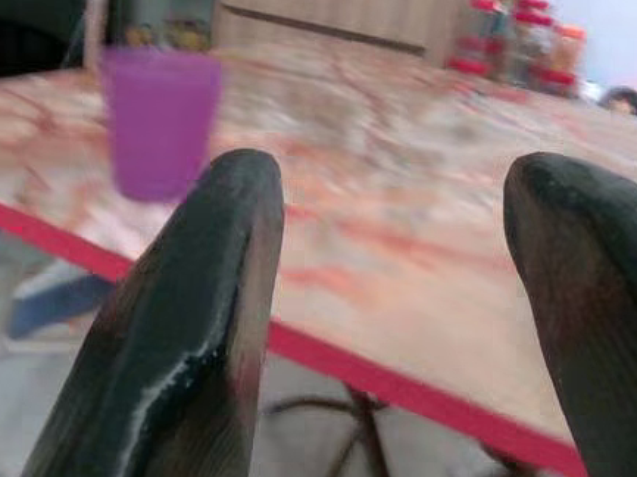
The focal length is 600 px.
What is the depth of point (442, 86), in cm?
90.0
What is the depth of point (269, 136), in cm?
52.6
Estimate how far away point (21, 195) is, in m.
0.34
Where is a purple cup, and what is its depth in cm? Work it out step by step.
Pixel: (158, 122)
Edge pixels: (108, 125), (212, 125)
Size in pixels = 212 - 108 = 104 px
Actual size ≈ 6.0 cm
Distance = focal length · actual size / size in pixels = 600 · 6.0 / 104 = 34.6 cm
